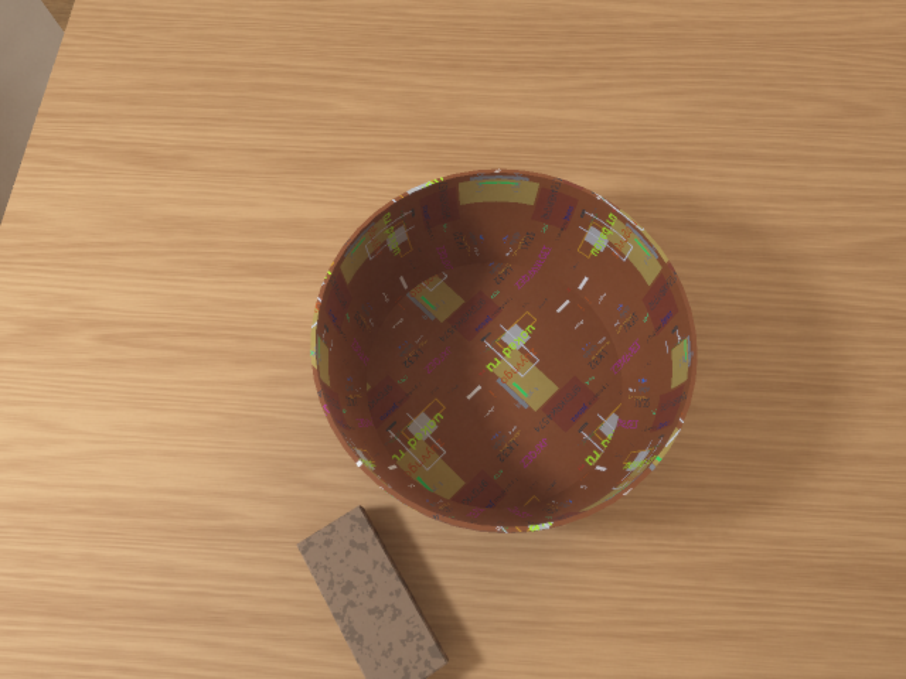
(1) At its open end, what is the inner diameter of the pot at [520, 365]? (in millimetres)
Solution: 172
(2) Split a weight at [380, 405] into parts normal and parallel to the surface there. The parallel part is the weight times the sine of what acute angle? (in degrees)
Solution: 0
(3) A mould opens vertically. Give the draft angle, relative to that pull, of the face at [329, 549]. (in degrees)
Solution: 90
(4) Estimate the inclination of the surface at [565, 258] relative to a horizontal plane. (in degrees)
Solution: 72
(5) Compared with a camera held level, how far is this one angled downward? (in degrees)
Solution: 70
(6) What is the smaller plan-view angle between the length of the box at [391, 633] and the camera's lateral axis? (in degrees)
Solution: 58
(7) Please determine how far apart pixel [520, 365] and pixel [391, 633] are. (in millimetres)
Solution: 153
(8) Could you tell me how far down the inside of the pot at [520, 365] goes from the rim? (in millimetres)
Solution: 72
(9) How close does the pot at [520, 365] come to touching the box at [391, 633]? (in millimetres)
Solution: 20
